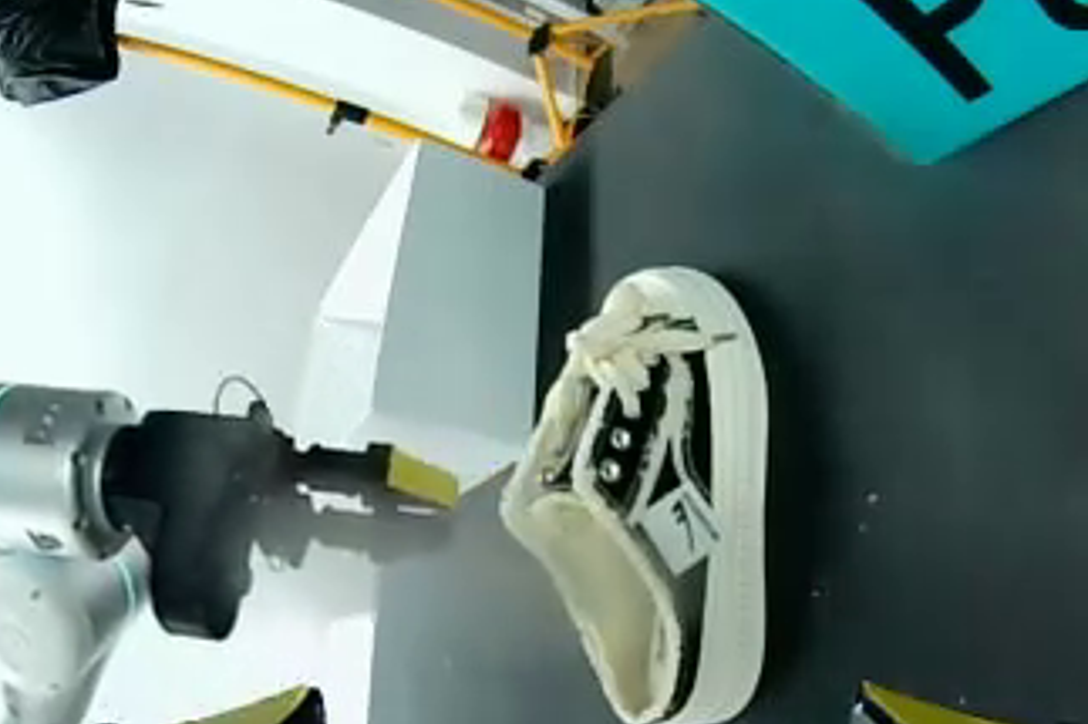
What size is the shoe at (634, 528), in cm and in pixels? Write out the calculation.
Real span ≈ 23.2 cm
Edge pixels: (634, 274), (634, 722)
Span in pixels = 722 − 274 = 448 px
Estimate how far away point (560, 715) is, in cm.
46.7
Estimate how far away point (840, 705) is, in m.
0.29
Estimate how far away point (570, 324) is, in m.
0.58
